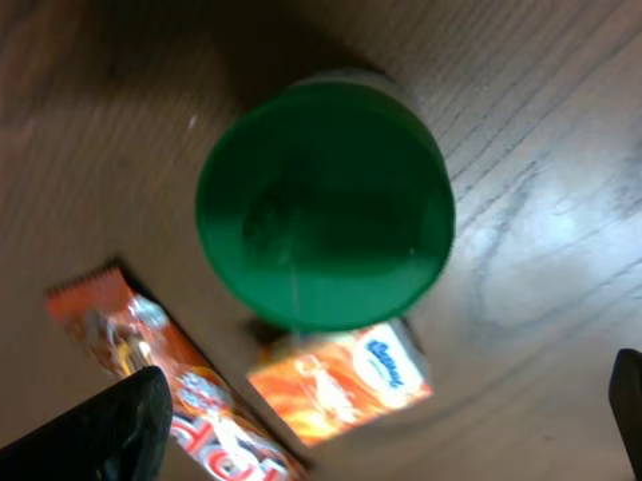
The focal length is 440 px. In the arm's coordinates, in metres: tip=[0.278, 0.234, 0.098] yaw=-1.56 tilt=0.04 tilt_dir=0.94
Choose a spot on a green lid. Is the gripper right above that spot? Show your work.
Green lid: pixel (324, 206)
Spot straight below the gripper: (384, 324)
Error right in the image ≈ -0.016 m
Error up in the image ≈ 0.034 m
Image right, in the arm's axes = (cos(yaw), sin(yaw)) = (cos(-1.56), sin(-1.56)) = (0.011, -1.000)
Image up, in the arm's axes = (-sin(yaw), cos(yaw)) = (1.000, 0.011)
Move = error right × image right + error up × image up = -0.016 × (0.011, -1.000) + 0.034 × (1.000, 0.011) = (0.034, 0.016) m
Goal = tip + move = (0.278, 0.234) + (0.034, 0.016) = (0.312, 0.250) m
Distance to move = √(0.034² + 0.016²) = 0.038 m
Lined up (within 0.02 m)? 0.038 ≥ 0.02, so no
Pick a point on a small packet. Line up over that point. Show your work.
Small packet: pixel (115, 322)
Spot straight below the gripper: (384, 324)
Error right in the image ≈ -0.134 m
Error up in the image ≈ -0.052 m
Image right, in the arm's axes = (cos(yaw), sin(yaw)) = (cos(-1.56), sin(-1.56)) = (0.011, -1.000)
Image up, in the arm's axes = (-sin(yaw), cos(yaw)) = (1.000, 0.011)
Move = error right × image right + error up × image up = -0.134 × (0.011, -1.000) + (-0.052) × (1.000, 0.011) = (-0.053, 0.133) m
Goal = tip + move = (0.278, 0.234) + (-0.053, 0.133) = (0.225, 0.367) m
Distance to move = √((-0.053)² + 0.133²) = 0.143 m
Lined up to begin with (within 0.02 m)? 0.143 ≥ 0.02, so no
